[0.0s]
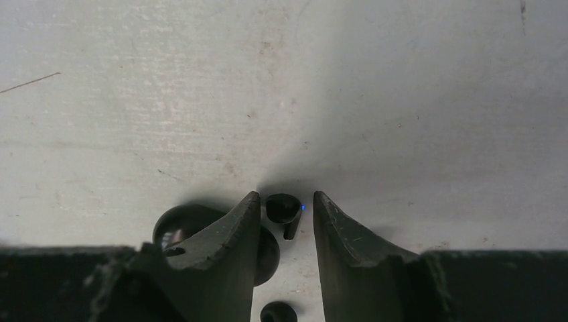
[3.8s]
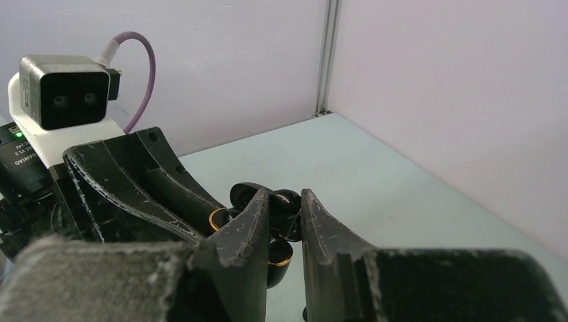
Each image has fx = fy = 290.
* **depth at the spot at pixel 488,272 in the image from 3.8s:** 0.032 m
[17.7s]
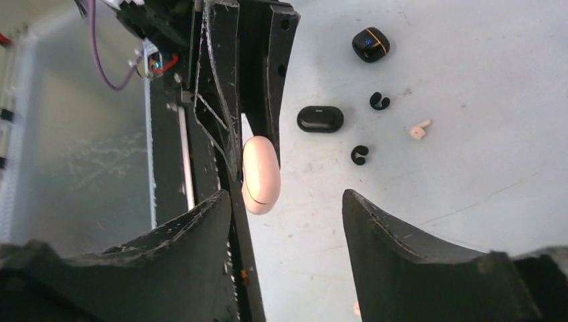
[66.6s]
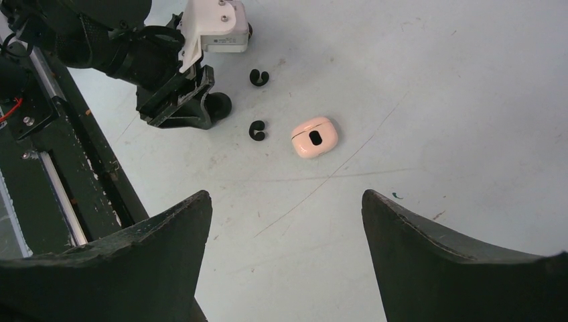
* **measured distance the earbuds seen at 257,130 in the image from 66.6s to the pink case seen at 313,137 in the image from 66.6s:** 0.077 m
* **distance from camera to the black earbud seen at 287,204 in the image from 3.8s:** 0.145 m
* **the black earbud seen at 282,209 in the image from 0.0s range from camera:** 0.146 m
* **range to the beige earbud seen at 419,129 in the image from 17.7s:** 0.366 m
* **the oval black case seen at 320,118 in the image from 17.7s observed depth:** 0.400 m
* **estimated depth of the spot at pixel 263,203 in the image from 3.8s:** 0.121 m
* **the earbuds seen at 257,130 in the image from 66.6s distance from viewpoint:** 0.379 m
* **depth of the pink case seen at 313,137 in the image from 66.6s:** 0.348 m
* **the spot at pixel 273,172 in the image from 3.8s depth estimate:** 0.714 m
